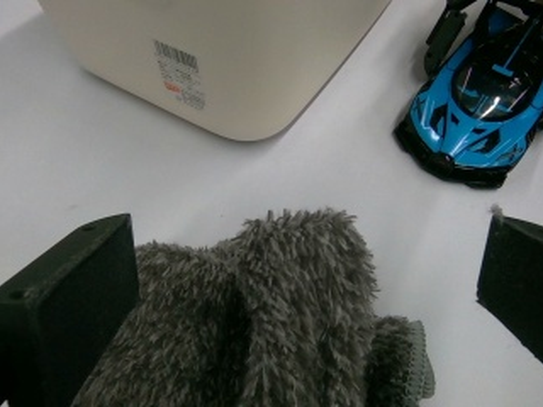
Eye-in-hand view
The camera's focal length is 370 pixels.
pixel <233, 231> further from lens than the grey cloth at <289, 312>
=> Yes
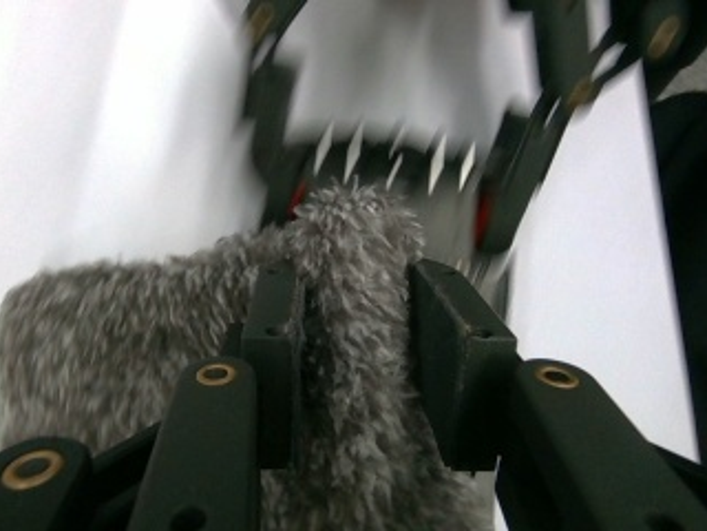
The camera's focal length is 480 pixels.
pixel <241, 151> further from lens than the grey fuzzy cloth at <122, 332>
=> Yes
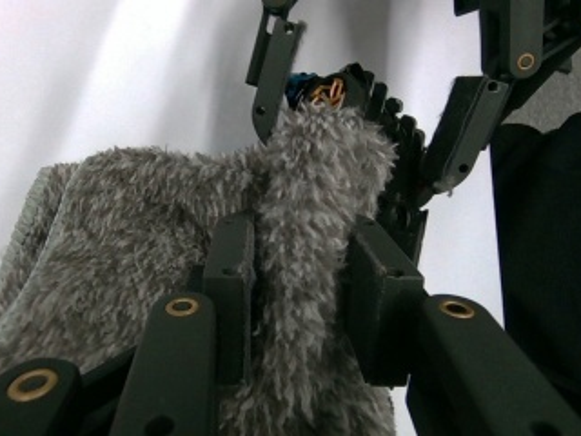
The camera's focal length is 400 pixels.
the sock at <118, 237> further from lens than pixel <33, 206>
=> No
